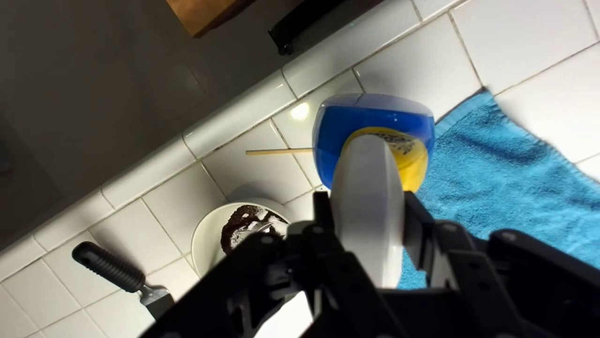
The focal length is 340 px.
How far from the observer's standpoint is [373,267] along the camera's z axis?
0.468ft

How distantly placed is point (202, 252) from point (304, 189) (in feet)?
0.500

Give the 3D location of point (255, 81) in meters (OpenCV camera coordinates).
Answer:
(-0.189, -0.357, 1.371)

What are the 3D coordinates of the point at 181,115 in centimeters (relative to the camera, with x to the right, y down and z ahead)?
(-52.3, -24.2, 148.0)

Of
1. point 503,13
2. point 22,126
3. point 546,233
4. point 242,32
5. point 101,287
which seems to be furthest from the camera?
point 22,126

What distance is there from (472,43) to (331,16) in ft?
3.108

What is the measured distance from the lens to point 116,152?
1.594 meters

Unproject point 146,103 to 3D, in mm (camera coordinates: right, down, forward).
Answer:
(-682, -298, 1498)

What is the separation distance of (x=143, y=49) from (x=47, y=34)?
17.89 inches

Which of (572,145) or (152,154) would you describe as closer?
(572,145)

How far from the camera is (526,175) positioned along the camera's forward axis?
1.264ft

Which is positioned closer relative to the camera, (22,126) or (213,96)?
(213,96)

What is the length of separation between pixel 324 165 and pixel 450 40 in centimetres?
21.0

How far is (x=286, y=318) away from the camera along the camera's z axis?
20.33 inches

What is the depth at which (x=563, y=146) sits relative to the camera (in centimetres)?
38.1

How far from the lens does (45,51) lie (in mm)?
1512

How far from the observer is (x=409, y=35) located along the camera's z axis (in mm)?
369

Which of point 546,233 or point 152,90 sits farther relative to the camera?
point 152,90

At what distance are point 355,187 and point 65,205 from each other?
199.7 centimetres

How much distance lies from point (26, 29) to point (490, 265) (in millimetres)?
1980

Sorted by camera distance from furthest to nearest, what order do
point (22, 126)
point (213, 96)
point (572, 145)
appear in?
point (22, 126) > point (213, 96) > point (572, 145)

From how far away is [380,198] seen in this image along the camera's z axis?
0.146 m

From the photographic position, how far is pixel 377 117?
0.855ft
